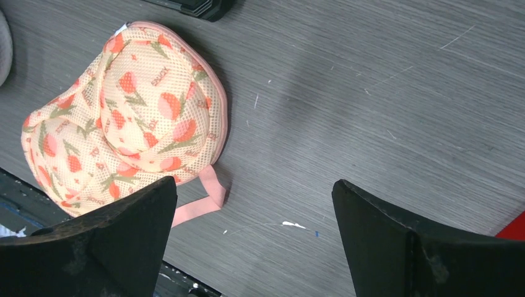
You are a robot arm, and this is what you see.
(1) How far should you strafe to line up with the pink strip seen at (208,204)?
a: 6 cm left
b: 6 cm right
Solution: a: 6 cm left
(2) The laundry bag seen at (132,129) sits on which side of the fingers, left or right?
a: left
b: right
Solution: a: left
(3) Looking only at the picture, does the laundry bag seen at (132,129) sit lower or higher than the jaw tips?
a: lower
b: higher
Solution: b: higher
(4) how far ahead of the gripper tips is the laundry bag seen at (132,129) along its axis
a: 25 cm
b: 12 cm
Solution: b: 12 cm
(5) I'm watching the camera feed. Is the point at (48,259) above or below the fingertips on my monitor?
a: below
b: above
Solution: a: below
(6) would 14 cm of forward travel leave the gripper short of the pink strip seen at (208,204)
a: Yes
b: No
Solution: b: No
